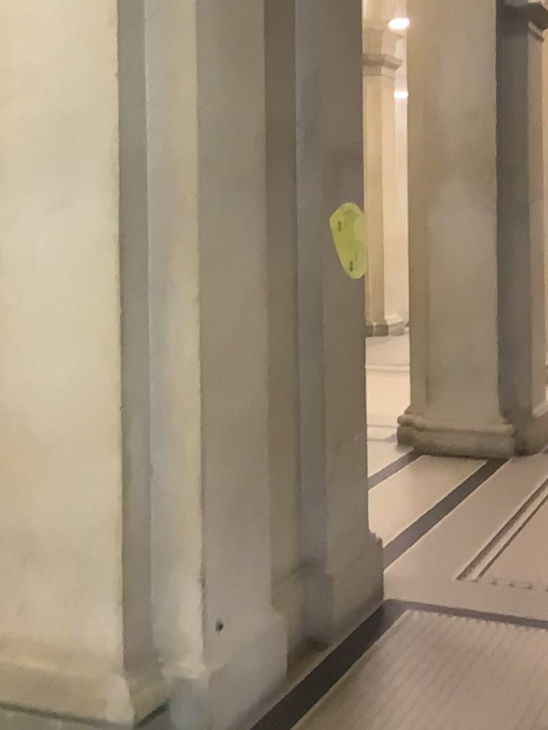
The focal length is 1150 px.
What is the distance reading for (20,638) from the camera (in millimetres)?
3731

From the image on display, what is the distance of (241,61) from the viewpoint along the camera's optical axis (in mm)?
3804

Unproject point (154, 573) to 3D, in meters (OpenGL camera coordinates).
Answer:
(-0.38, -0.65, -3.71)

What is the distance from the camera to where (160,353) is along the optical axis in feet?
11.9

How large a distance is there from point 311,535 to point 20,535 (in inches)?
55.1

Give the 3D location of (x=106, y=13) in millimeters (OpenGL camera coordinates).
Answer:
(-510, 1068, -3377)

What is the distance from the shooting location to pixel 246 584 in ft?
13.0

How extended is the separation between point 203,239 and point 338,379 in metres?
1.24

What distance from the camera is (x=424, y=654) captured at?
4.52 meters

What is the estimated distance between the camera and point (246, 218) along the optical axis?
3.86m

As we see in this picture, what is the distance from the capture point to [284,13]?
4.21m

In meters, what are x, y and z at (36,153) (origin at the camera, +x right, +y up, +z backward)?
(-0.75, 0.66, -3.53)

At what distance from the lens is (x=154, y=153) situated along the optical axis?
353cm

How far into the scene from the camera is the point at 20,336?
11.9ft

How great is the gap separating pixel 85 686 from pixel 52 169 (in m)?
1.60
